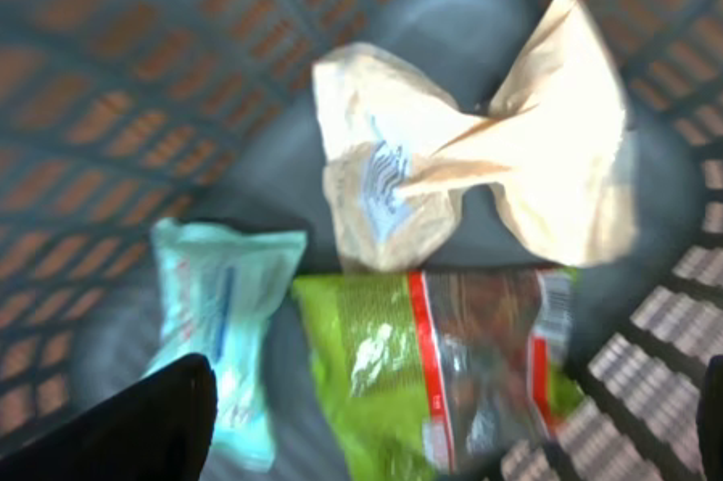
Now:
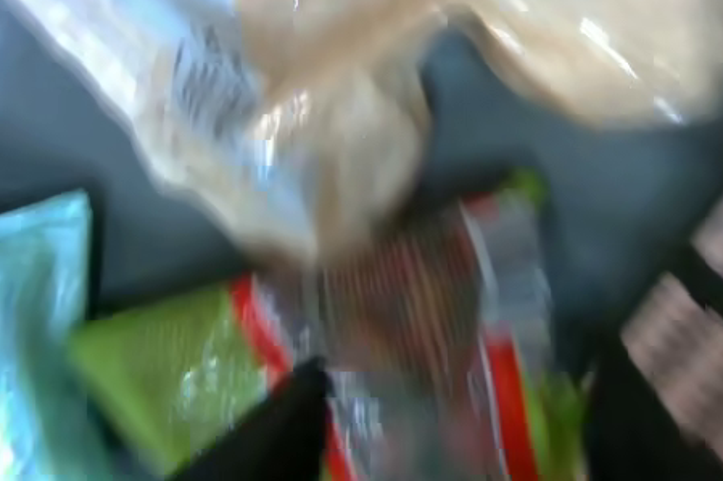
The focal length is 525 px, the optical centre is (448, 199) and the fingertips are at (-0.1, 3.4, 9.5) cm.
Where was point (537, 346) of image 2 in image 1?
[558, 348]
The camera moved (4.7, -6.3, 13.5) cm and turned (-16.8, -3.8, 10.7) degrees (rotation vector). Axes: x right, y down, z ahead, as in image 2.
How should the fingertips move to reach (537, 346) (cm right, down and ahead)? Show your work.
In image 1: (558, 348)
Lens distortion: small
Without the rotation = (558, 348) rotated by (16.8, 3.8, -10.7) degrees = (602, 167)
Disparity in y = 167 - 346 = -179 px
Pixels from centre = 167 - 199 = -32 px
Depth = (focal length × move down - pixels from centre × move ahead) / disparity = (525 × (-6.3) - (-32) × 13.5) / (-179) = (-3307.5 - (-432)) / (-179) = -2875.5 / (-179) = 16.1 cm
Right of the camera = (x - centre x) × depth / focal length = (537 - 448) × 16.1 / 525 = 2.7 cm
Down from the camera = (y - centre y) × depth / focal length = (346 - 199) × 16.1 / 525 = 4.5 cm
From the fingertips = (right, down, depth) - fingertips = (2.7, 4.5, 16.1) - (-0.1, 3.4, 9.5) = (2.8, 1.1, 6.6) cm
Would the fingertips close on that exact spot? no
